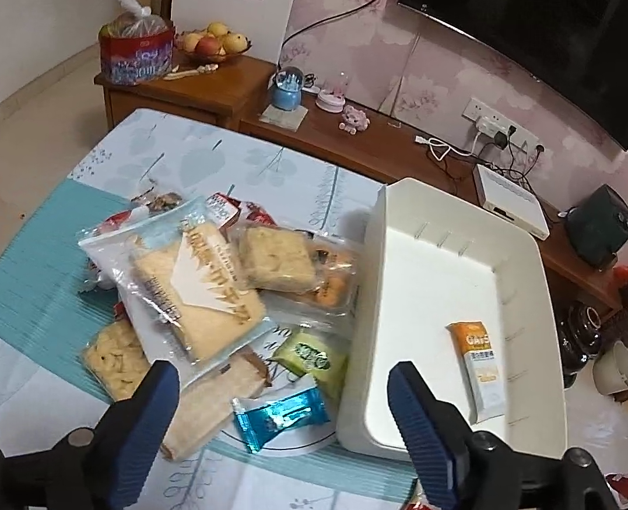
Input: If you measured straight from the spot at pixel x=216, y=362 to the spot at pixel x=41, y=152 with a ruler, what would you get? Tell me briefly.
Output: 159.5 cm or so.
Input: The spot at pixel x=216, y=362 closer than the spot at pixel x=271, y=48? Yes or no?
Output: yes
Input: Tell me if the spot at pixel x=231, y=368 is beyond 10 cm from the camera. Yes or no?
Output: yes
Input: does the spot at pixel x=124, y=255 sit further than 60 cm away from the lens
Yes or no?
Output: no
